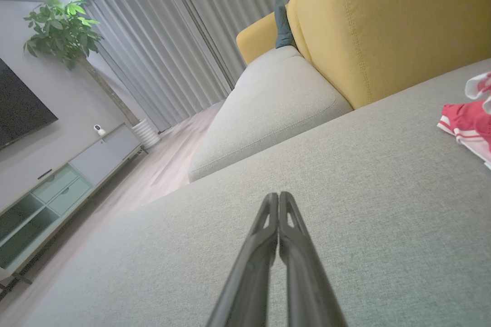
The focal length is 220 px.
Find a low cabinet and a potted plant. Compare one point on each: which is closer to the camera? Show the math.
Low cabinet: pixel (53, 191), depth ≈ 188.0 cm
Potted plant: pixel (62, 31), depth ≈ 244.5 cm
Compare the depths: 188.0 < 244.5
Closer: low cabinet
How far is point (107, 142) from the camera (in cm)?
254.0
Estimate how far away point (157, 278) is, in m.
0.30
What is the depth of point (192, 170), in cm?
72.1
